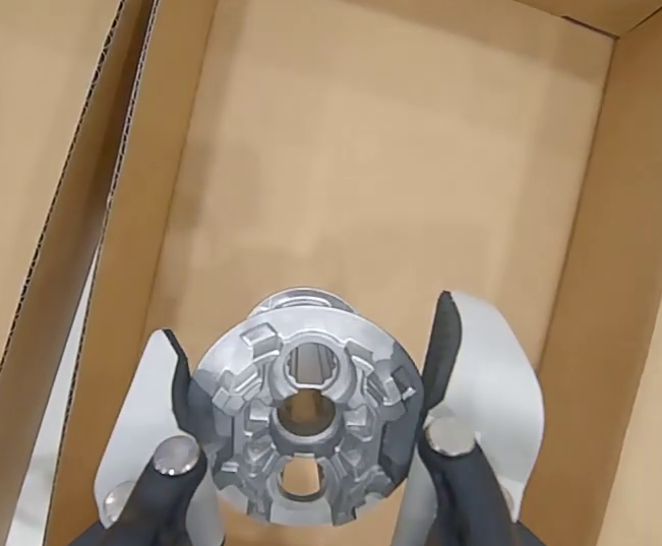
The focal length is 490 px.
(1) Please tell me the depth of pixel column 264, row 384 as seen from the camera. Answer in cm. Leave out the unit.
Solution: 11.4
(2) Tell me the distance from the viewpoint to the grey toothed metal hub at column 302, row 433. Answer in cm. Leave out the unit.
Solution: 11.6
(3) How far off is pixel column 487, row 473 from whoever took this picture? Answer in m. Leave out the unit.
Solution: 0.078
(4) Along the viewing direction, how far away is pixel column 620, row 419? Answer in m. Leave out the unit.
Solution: 0.192
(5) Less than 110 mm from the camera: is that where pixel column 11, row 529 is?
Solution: No.
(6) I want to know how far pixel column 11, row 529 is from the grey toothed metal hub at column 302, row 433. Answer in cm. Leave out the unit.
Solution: 20.7
